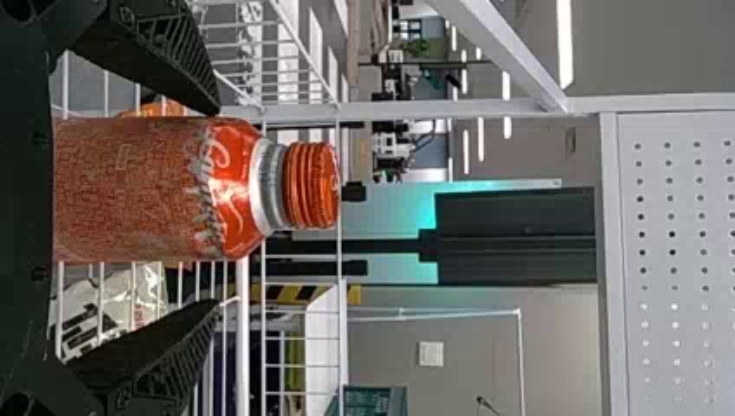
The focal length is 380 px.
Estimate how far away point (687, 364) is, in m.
0.330
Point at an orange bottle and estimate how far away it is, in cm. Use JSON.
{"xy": [163, 186], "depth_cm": 14.0}
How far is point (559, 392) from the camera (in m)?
1.839
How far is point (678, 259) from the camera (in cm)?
33.2
